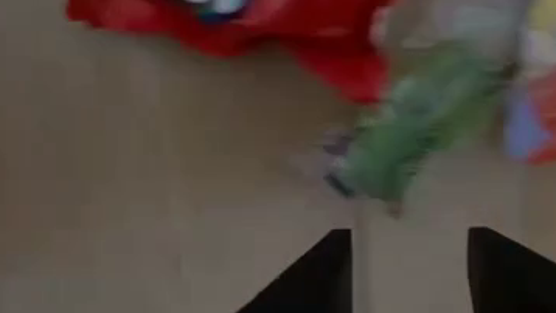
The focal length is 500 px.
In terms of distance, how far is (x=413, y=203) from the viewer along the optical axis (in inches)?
5.29

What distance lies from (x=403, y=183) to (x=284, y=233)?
34mm

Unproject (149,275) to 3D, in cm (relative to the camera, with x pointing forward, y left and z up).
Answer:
(13.3, 3.2, -3.0)

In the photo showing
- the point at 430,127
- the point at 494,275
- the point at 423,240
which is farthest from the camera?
the point at 423,240

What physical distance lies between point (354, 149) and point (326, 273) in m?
0.05

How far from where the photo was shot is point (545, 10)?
115 mm

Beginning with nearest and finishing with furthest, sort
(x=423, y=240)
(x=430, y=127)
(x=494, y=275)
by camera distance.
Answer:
1. (x=494, y=275)
2. (x=430, y=127)
3. (x=423, y=240)

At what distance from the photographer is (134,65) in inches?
4.66

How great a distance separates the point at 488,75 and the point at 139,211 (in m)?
0.09

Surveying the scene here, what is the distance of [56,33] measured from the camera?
0.378ft

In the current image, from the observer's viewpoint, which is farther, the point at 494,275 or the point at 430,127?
the point at 430,127

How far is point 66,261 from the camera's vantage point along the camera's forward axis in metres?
0.13

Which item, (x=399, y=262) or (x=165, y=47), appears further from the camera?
(x=399, y=262)

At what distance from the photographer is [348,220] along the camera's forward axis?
134 mm

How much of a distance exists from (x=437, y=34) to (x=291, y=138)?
0.04 meters

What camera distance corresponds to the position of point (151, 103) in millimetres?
121

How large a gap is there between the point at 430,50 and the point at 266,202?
0.06 meters

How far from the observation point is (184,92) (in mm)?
121

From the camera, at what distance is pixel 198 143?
0.409 feet

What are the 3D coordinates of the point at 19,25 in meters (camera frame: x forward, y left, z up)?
(0.114, 0.053, 0.027)

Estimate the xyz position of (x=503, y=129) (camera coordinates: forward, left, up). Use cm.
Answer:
(12.9, -6.1, 0.7)

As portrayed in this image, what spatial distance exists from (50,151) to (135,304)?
0.04 metres

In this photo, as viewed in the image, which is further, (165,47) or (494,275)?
(165,47)
